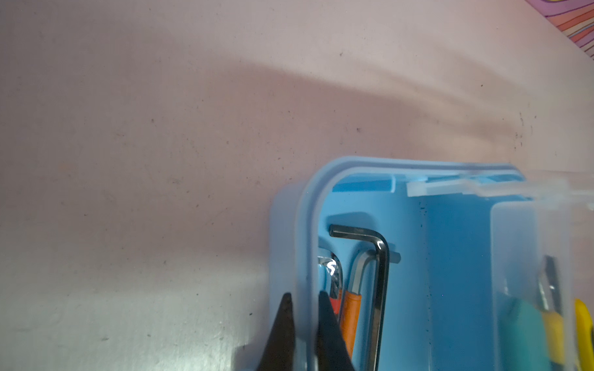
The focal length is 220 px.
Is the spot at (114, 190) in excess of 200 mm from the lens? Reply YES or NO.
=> NO.
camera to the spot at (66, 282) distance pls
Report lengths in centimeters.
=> Roughly 10.4 cm.
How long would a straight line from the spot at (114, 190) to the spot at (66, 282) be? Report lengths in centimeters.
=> Roughly 4.4 cm.
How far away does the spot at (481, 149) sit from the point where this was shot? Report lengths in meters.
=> Roughly 0.236 m.
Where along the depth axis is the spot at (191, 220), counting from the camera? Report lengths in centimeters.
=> Roughly 12.5 cm.
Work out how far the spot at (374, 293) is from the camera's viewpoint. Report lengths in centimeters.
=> Roughly 16.6 cm.
